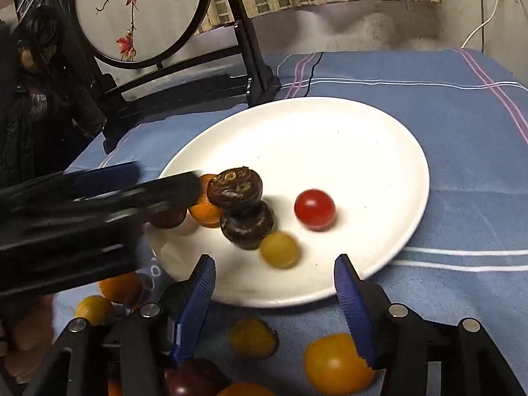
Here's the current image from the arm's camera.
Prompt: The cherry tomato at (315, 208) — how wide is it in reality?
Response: 3.3cm.

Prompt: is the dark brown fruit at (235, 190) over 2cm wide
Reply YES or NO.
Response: YES.

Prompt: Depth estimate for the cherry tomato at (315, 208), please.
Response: 19.0cm.

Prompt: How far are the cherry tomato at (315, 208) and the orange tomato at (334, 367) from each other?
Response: 11.2cm.

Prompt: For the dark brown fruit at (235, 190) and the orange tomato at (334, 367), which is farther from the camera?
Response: The dark brown fruit.

